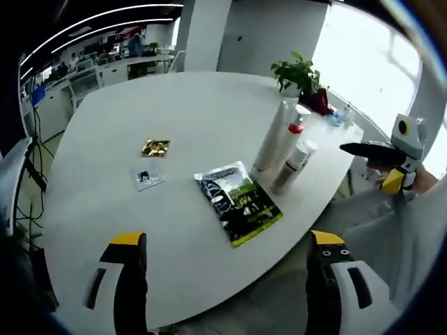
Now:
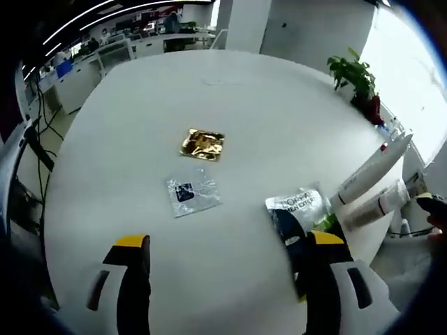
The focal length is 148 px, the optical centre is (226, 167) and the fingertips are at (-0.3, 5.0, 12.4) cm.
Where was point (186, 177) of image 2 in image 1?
[144, 168]
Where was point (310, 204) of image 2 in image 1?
[231, 174]
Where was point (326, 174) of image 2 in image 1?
[249, 155]
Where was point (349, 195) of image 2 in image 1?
[260, 162]
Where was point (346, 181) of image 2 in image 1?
[257, 154]
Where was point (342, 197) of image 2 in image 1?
[256, 166]
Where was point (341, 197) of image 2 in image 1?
[255, 166]
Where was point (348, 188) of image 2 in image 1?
[259, 158]
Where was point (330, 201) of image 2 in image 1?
[249, 171]
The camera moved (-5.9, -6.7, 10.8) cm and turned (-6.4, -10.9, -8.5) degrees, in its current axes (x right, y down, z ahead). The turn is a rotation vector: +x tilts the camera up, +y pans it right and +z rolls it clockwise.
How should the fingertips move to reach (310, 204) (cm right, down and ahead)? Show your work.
Match in image 1: (231, 174)
Lens distortion: too large to triangulate
Estimated depth ≈ 19.6 cm
Right of the camera ≈ 12.8 cm
Down from the camera ≈ 5.6 cm
From the fingertips = (right, down, depth) − fingertips = (12.8, 5.6, 19.6) − (-0.3, 5.0, 12.4) = (13.1, 0.6, 7.2) cm
Between the fingers? no
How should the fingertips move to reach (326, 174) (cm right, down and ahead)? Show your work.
Match in image 1: (249, 155)
Lens distortion: too large to triangulate
Estimated depth ≈ 23.7 cm
Right of the camera ≈ 19.1 cm
Down from the camera ≈ 1.4 cm
From the fingertips = (right, down, depth) − fingertips = (19.1, 1.4, 23.7) − (-0.3, 5.0, 12.4) = (19.4, -3.6, 11.3) cm
Between the fingers? no
